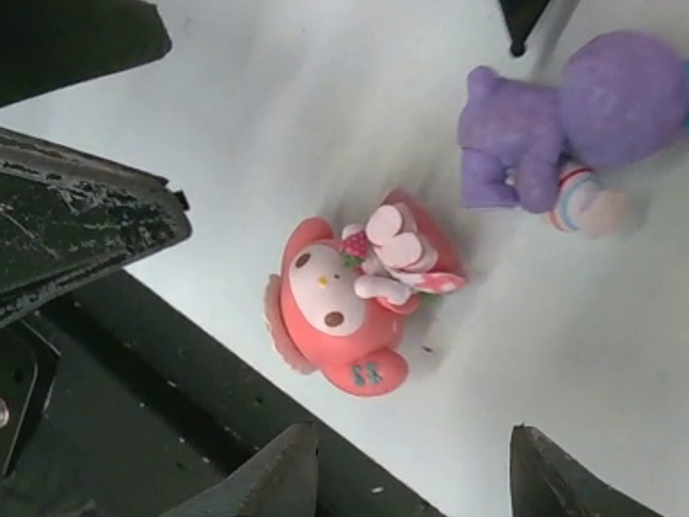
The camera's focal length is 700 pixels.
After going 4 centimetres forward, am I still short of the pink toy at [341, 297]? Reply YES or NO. YES.
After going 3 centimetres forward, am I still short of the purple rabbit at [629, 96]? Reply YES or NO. YES.
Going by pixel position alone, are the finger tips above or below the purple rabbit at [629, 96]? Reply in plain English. The finger tips appear below the purple rabbit at [629, 96] in the 2D image.
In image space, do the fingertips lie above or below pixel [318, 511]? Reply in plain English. The fingertips appear above pixel [318, 511] in the image.
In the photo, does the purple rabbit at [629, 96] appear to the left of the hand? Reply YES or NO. NO.
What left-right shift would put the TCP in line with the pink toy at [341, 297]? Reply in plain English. Centering the tool tip on the pink toy at [341, 297] calls for a sideways translation of 2.0 centimetres to the left.
